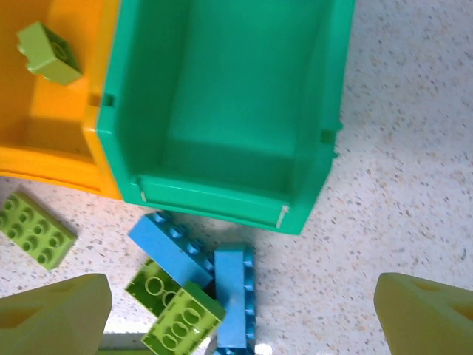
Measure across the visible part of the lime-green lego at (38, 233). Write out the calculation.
Actual span ≈ 6.3 cm
Opposite edges: (4, 205), (65, 255)
Span in the image = √((65 - 4)² + (255 - 205)²) = 79 px
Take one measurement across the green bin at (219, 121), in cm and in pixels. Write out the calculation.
Actual span ≈ 12.0 cm
Opposite edges: (104, 93), (338, 118)
Span in the image = √((338 - 104)² + (118 - 93)²) = 235 px
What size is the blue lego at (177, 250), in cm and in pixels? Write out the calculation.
Actual span ≈ 6.3 cm
Opposite edges: (142, 217), (210, 282)
Span in the image = √((210 - 142)² + (282 - 217)²) = 94 px
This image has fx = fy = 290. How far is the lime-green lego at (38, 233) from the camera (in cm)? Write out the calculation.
Distance = focal length × actual span / span in the image = 290 × 6.3 / 79 = 23.1 cm
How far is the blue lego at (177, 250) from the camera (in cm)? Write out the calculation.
Distance = focal length × actual span / span in the image = 290 × 6.3 / 94 = 19.4 cm
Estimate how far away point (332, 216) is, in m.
0.21
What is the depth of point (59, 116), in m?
0.24
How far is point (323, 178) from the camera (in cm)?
14.6
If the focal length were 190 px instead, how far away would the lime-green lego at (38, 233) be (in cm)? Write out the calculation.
Distance = focal length × actual span / span in the image = 190 × 6.3 / 79 = 15.2 cm
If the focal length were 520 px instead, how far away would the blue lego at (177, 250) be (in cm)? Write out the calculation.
Distance = focal length × actual span / span in the image = 520 × 6.3 / 94 = 34.9 cm
